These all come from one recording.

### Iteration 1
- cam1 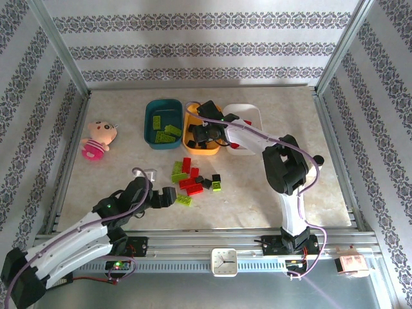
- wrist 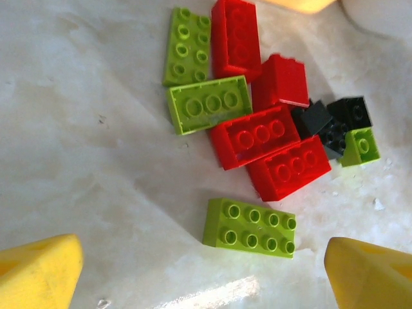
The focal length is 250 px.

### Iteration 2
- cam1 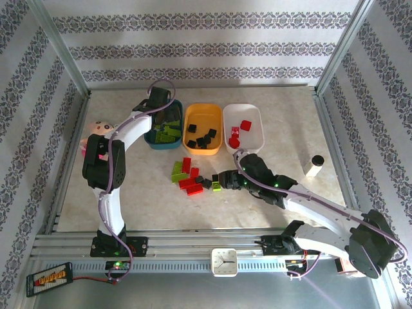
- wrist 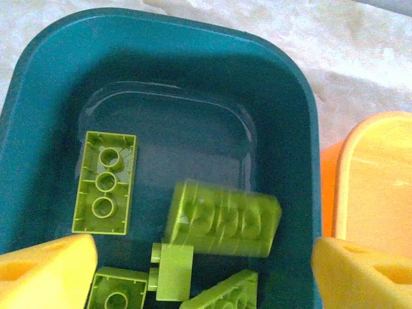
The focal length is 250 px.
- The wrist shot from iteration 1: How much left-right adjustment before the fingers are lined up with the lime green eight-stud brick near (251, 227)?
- The TCP must translate sideways to align with the lime green eight-stud brick near (251, 227), by 0.032 meters to the right.
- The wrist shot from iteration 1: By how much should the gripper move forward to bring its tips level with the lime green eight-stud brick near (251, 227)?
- For the fingertips to be even with the lime green eight-stud brick near (251, 227), the arm must advance 0.062 meters.
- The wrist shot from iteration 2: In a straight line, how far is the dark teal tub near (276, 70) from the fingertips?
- Distance from the claw tips to the dark teal tub near (276, 70) is estimated at 0.118 meters.
